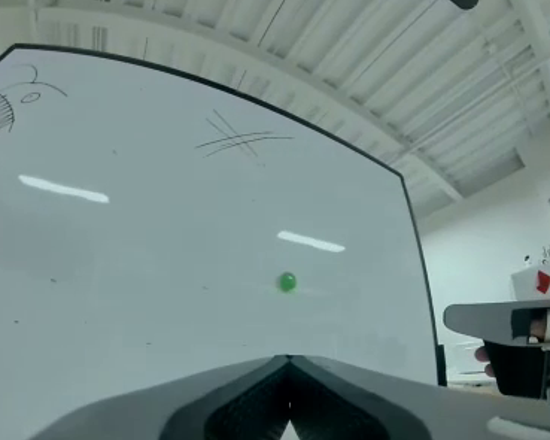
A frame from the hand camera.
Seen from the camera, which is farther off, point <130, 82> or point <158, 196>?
point <130, 82>
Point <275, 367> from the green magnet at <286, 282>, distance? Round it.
27 cm
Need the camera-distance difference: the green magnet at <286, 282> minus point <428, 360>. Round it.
-7 cm
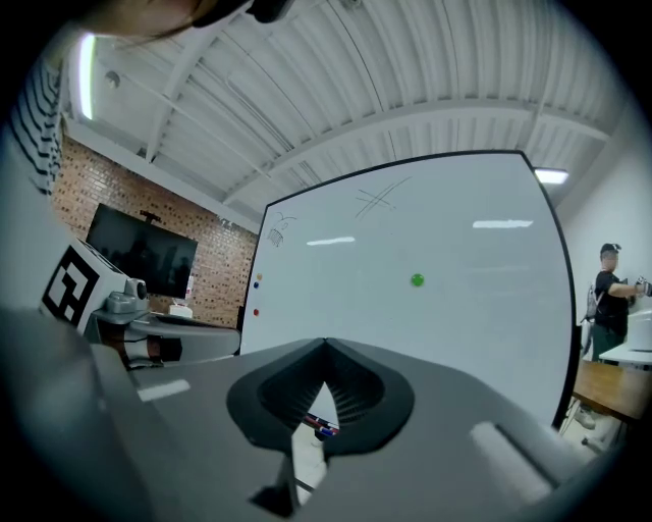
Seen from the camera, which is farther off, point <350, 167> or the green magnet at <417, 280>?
point <350, 167>
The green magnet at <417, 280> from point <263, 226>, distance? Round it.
75 cm
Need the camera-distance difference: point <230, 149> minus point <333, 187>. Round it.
87 cm
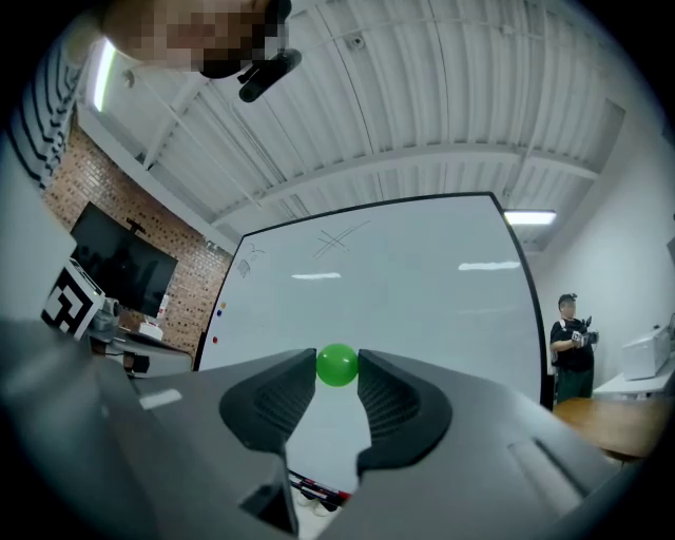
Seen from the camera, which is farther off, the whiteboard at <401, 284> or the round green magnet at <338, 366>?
the whiteboard
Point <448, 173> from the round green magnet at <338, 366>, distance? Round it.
228 cm
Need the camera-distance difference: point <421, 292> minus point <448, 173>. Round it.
-115 cm
